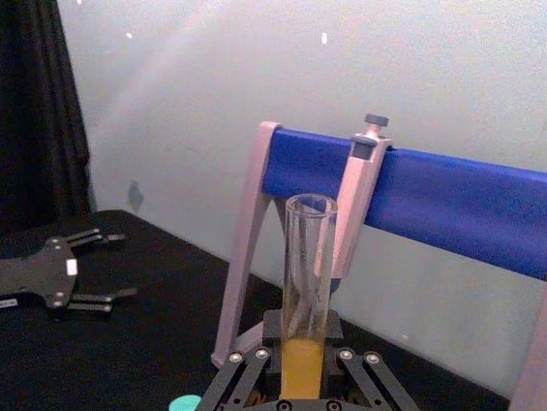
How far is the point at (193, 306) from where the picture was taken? 54.8 centimetres
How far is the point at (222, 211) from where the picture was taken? 66.1 centimetres
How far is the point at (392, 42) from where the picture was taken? 39.4 centimetres
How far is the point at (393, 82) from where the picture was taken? 40.4 centimetres
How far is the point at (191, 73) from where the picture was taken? 62.7 centimetres
